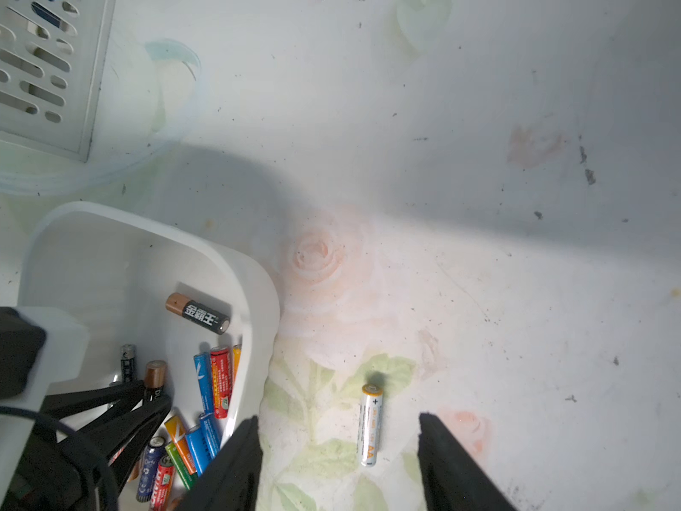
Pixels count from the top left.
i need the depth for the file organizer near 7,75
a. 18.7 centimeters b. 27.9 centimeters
a
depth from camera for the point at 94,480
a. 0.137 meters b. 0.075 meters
a
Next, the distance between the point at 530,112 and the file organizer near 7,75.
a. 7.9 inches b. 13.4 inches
b
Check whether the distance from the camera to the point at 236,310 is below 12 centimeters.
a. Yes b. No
b
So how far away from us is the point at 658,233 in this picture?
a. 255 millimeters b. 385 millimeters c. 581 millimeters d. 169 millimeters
d
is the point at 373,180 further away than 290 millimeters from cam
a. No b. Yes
a
